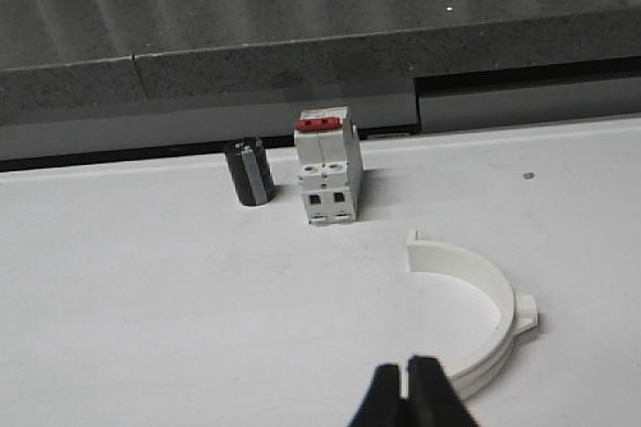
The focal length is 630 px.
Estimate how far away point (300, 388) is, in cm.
32.9
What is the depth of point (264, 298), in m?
0.395
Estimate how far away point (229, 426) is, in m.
0.314
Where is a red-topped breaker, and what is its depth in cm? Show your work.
Pixel: (329, 166)
Edges: (324, 108), (335, 223)
Size in pixels = sqrt((335 - 324)^2 + (223 - 108)^2) = 116 px
Physical size ≈ 8.3 cm
Depth = focal length * physical size / size in pixels = 630 * 8.3 / 116 = 45.1 cm
